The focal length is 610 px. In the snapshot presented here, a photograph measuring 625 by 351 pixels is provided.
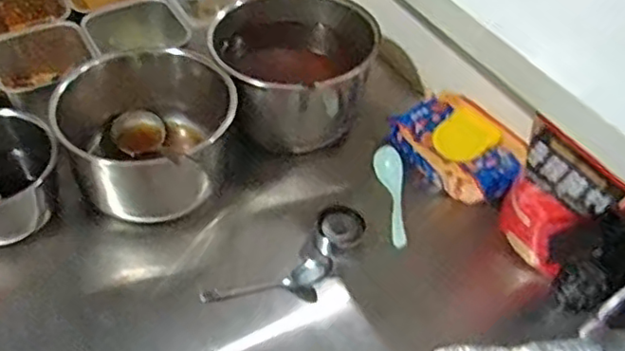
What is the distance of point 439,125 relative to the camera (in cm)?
98.0

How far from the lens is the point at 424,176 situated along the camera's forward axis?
966mm

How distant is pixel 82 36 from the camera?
3.326 feet

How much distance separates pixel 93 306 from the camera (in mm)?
794

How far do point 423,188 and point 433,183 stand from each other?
0.018 m

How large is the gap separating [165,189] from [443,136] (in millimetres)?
424

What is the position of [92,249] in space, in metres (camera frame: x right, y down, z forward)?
(-0.320, 0.108, 0.838)

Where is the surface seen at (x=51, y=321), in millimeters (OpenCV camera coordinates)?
(-353, 198, 766)

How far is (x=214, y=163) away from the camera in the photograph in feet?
2.856

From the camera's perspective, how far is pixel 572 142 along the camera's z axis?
76.0 centimetres

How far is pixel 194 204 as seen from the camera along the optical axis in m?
0.860

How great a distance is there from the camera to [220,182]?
91.3 centimetres

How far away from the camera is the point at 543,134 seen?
30.67 inches

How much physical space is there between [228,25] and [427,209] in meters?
0.430

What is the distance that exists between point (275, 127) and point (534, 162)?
356 millimetres

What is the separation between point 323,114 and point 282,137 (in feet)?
0.234

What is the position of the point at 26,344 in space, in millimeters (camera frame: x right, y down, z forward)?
(-374, 222, 731)
